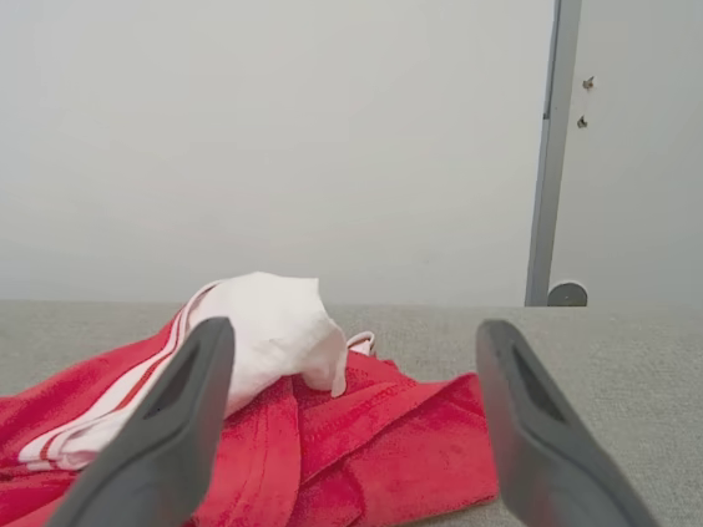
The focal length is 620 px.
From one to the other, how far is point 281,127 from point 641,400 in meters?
0.415

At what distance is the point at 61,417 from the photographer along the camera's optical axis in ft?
0.863

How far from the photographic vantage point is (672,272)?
0.664 metres

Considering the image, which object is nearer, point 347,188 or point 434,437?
point 434,437

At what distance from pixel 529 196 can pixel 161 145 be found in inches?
14.72

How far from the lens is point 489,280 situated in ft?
2.153

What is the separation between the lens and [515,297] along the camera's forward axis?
0.663m

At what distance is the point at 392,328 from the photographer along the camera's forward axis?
43.1 cm

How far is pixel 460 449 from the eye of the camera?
0.260 metres

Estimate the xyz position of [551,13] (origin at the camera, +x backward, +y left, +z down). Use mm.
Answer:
(-572, -184, -231)

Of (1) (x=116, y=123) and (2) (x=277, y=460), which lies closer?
(2) (x=277, y=460)

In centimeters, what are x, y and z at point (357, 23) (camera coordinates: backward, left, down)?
(-57.8, -0.5, -22.4)

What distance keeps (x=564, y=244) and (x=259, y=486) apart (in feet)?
1.718

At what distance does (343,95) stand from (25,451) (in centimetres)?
44.7

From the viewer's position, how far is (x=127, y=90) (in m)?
0.603

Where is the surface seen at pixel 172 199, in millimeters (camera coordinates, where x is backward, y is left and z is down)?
(-637, 185, -66)

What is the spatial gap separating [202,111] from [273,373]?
1.388 feet

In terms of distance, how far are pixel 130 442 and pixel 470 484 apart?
7.72 inches

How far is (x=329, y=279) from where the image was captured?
65.9 centimetres

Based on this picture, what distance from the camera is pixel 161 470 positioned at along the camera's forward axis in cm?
8.8

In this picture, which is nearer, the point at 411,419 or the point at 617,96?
the point at 411,419
